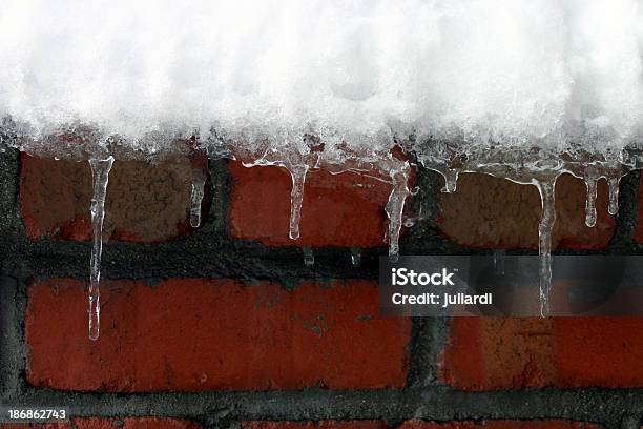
- What distance separates the surface at (375, 201) from the camera? Answer in a sentence.
- From the viewpoint of this photo, the surface at (375, 201) is 482 millimeters away.
- dist the icicle located at (98, 239) to the red brick located at (212, 335)? Answer in a sentence.
- Measured point to point, the icicle located at (98, 239) and the red brick located at (212, 335) are 81 millimeters apart.
- How far into the scene is the icicle located at (98, 239), counting from the camera? Answer in a sentence.
- Looking through the camera, the icicle located at (98, 239) is about 485 millimeters away.
- Give an estimate of the distance between the surface at (575, 262) and the surface at (375, 201). Answer in a sentence.
- A straight line from the surface at (575, 262) to the surface at (375, 201) would be 114 millimeters long.
- Depth of the surface at (46, 54) from the viewer? Answer in a sentence.
- The image puts the surface at (46, 54) at a depth of 439 millimeters.
- What's the distance to the surface at (2, 29) from the camera position? Answer in a sentence.
- In this image, the depth of the surface at (2, 29) is roughly 444 millimeters.
